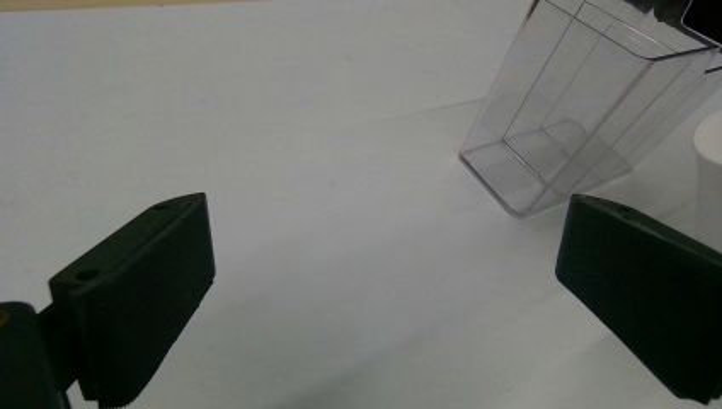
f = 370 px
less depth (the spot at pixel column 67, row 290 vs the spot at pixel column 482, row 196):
spot at pixel column 67, row 290
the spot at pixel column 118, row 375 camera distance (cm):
6.1
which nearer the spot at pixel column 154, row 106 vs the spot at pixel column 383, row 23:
spot at pixel column 154, row 106
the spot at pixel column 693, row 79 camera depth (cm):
17.9
